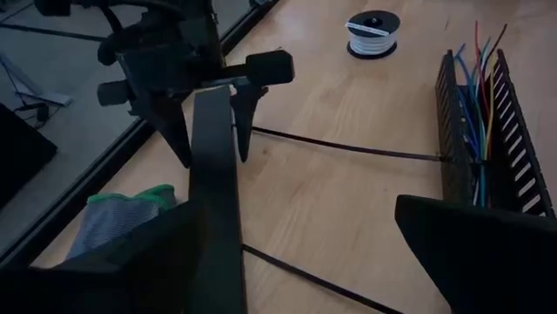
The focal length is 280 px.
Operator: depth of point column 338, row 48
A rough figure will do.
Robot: 41 cm from the camera.
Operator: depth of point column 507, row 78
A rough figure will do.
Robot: 25 cm from the camera.
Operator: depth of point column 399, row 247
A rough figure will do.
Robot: 23 cm from the camera.
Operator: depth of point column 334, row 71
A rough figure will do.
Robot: 38 cm from the camera.
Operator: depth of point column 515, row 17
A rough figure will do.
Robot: 38 cm from the camera.
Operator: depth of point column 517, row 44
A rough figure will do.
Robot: 35 cm from the camera.
